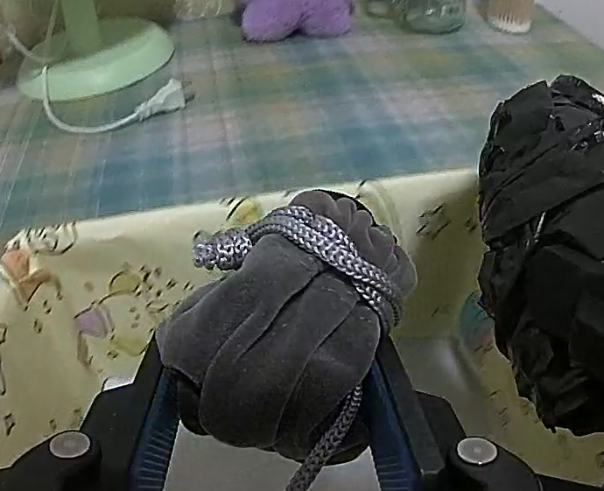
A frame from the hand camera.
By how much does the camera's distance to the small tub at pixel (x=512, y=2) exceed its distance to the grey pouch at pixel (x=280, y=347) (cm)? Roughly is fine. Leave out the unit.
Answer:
44
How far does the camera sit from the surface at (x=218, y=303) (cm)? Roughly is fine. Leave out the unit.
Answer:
10
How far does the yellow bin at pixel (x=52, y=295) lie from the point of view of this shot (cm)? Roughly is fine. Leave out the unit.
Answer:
19
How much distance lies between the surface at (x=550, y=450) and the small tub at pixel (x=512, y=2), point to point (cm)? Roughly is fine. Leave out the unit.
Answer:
53
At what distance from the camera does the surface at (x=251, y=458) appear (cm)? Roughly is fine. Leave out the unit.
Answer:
21
